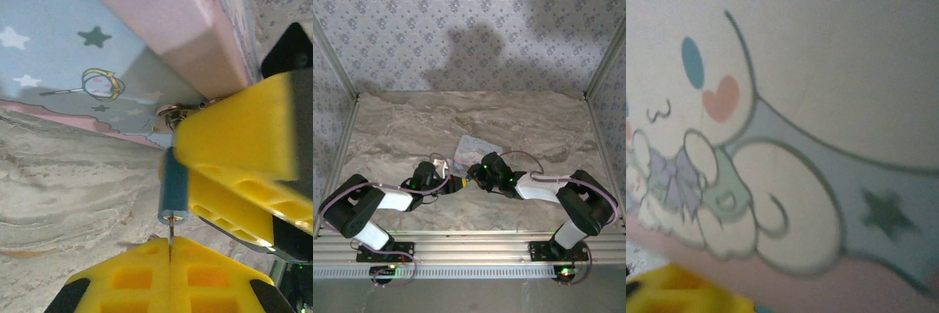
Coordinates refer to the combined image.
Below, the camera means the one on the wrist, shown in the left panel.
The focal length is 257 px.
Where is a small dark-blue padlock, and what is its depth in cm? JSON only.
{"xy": [173, 186], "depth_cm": 9.0}
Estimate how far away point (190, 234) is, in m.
0.203
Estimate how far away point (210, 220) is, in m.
0.118
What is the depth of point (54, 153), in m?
0.124
